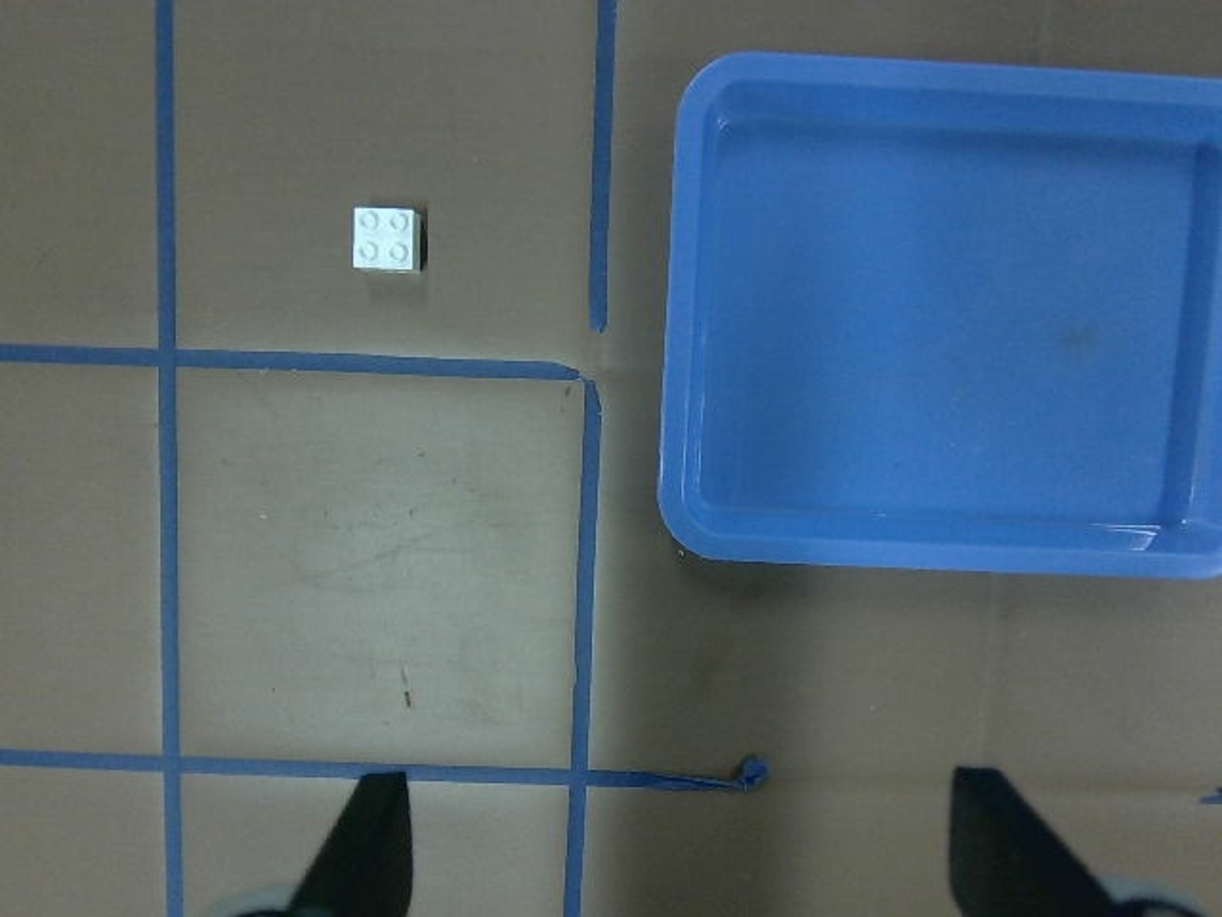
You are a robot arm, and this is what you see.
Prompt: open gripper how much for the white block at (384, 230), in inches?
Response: 1.4in

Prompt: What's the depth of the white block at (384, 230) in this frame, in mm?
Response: 476mm

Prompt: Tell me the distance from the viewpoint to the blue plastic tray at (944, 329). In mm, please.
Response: 501mm

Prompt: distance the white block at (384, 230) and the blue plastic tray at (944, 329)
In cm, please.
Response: 31.5cm

